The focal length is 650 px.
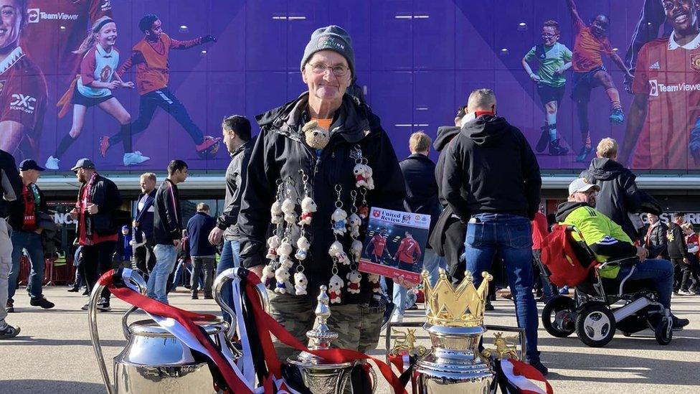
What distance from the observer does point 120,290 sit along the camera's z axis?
84.6 inches

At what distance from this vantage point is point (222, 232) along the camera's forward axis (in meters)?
5.92

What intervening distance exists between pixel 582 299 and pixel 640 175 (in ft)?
82.5

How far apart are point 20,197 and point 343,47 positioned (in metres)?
4.78

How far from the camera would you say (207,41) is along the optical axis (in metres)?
30.0

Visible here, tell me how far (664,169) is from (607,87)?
4.44 meters

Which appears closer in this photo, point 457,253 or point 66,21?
point 457,253

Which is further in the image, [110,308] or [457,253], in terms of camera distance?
[110,308]

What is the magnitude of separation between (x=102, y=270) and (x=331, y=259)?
264 inches

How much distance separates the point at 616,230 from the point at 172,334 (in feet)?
15.9

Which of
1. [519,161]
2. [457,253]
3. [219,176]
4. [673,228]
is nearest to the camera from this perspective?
[519,161]

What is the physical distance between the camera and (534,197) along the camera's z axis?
15.0 feet

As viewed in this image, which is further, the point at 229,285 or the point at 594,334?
the point at 594,334

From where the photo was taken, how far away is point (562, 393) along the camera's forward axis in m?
3.89

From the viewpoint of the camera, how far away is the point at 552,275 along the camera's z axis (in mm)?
5992

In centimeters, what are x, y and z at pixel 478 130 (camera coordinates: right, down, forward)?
(88, -45, 449)

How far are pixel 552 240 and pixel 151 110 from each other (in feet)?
86.8

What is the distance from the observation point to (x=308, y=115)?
2869 millimetres

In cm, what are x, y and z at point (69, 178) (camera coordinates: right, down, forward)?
(-1223, -81, 2853)

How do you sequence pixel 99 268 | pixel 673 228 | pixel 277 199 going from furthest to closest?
1. pixel 673 228
2. pixel 99 268
3. pixel 277 199

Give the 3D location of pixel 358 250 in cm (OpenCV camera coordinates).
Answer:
(4, 21, 260)

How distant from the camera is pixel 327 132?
2.69 metres

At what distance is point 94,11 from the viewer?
3011 centimetres
